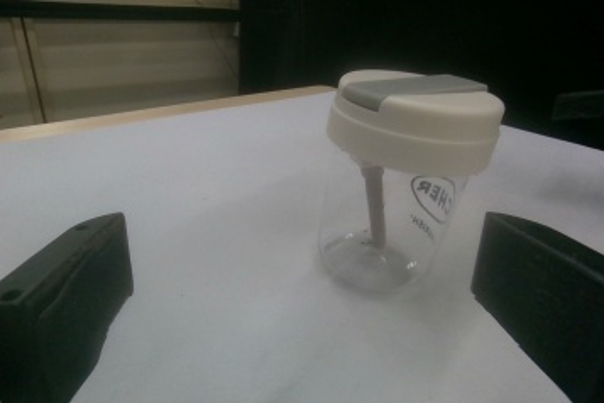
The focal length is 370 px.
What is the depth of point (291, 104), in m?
0.549
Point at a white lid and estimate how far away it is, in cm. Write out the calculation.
Location: (423, 131)
Opposite edges: (333, 104), (496, 137)
Apparent size = sqrt((496 - 333)**2 + (137 - 104)**2) = 166 px
Actual size ~ 7.4 cm
Depth = focal length * actual size / apparent size = 370 * 7.4 / 166 = 16.5 cm
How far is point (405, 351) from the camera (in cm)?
18.8
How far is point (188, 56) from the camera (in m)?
1.625
